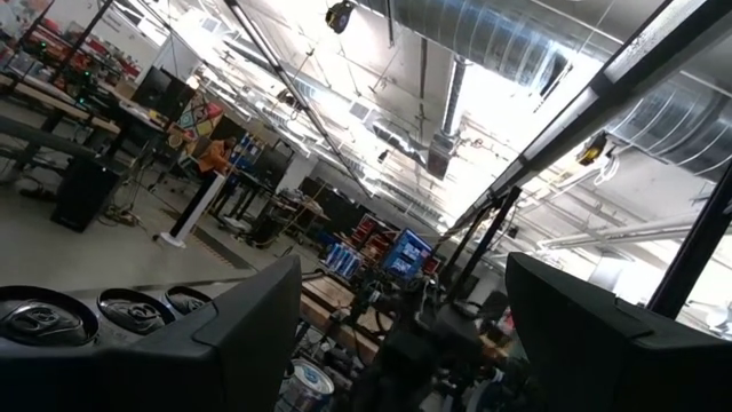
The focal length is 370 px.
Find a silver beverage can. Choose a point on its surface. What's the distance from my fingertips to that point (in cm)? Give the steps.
Where the fingertips would meet: at (402, 274), depth ≈ 11.0 cm
Silver beverage can: at (133, 314), depth ≈ 24.9 cm
Forward = object depth - fingertip depth = 24.9 - 11.0 = 13.9 cm
Right of the fingertips ≈ -17.0 cm
Down from the fingertips ≈ 5.2 cm
Straight-line distance = √(forward² + right² + down²) = √(13.9² + (-17.0)² + 5.2²) = 22.6 cm
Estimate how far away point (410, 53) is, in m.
3.935
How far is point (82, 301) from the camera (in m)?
0.231
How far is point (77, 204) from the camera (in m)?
3.019
